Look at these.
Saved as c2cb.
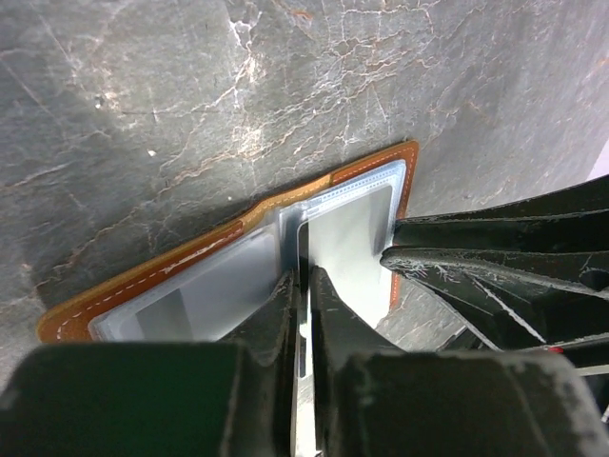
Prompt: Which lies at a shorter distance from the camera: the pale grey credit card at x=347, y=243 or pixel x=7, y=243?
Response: Going with pixel x=7, y=243.

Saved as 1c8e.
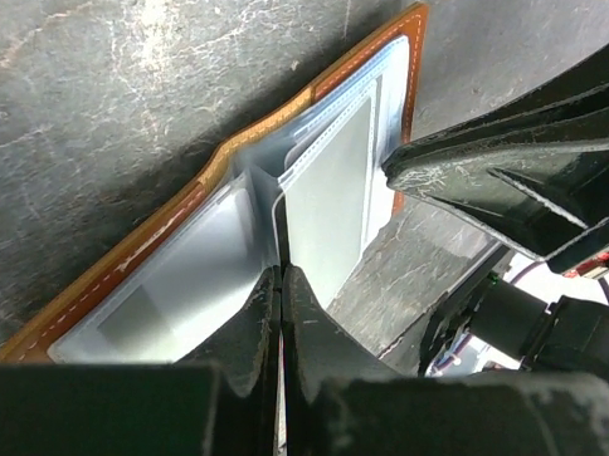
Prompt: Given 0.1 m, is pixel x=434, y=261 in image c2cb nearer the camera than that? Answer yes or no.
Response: No

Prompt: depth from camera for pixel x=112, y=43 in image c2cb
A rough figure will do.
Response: Roughly 0.08 m.

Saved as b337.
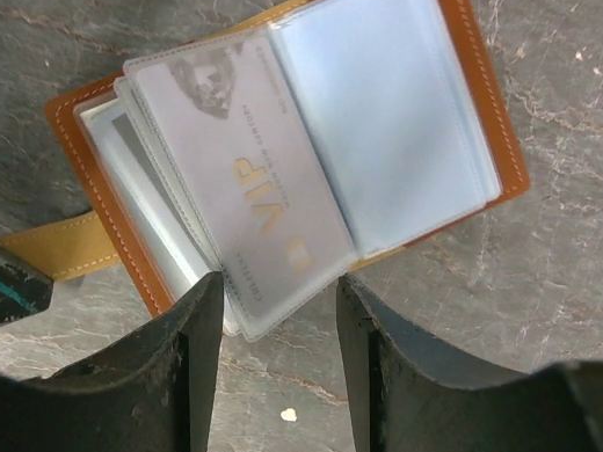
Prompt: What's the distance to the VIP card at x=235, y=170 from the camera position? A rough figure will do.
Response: I'd say 0.15 m.

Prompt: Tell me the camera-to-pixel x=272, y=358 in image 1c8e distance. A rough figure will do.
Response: Estimated at 0.08 m.

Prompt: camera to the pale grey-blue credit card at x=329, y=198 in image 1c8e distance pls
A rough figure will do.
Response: 0.16 m or so.

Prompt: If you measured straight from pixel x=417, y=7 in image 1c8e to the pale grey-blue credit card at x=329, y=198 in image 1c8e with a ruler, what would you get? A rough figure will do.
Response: About 0.07 m apart.

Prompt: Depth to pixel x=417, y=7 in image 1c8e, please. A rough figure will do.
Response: I'd estimate 0.16 m.

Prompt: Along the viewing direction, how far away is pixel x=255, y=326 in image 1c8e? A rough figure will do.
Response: Looks like 0.10 m.

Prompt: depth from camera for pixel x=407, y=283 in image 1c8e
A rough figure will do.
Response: 0.33 m from the camera.

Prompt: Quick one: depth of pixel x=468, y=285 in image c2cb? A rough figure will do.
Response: That's 0.17 m.

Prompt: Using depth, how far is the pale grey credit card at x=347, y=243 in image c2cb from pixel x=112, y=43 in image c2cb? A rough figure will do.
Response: Roughly 0.11 m in a straight line.

